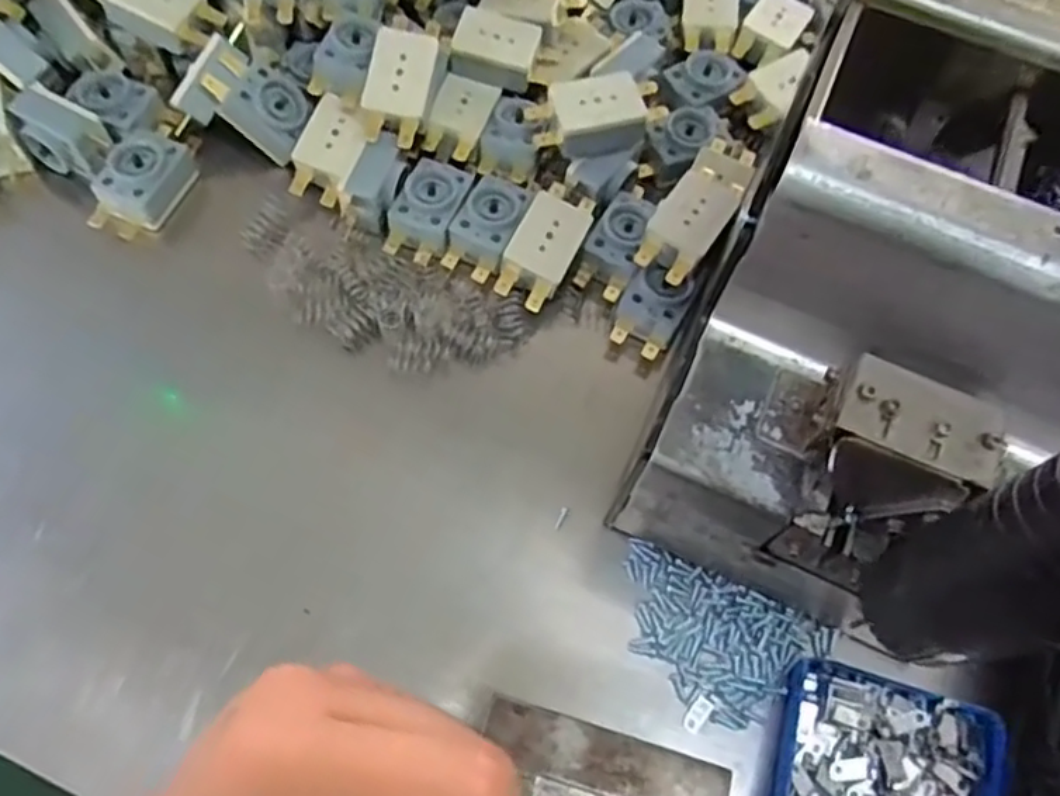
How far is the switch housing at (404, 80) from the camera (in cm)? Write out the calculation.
Edges: (428, 34), (399, 148)
Real span ~ 5.1 cm
Span in the image = sqrt((428 - 399)**2 + (148 - 34)**2) = 118 px
Focal length ~ 800 px
Depth = focal length * real span / span in the image = 800 * 5.1 / 118 = 34.6 cm
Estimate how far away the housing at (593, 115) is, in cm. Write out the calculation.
Edges: (532, 136), (664, 113)
Real span ~ 5.9 cm
Span in the image = sqrt((664 - 532)**2 + (136 - 113)**2) = 134 px
Depth = focal length * real span / span in the image = 800 * 5.9 / 134 = 35.2 cm
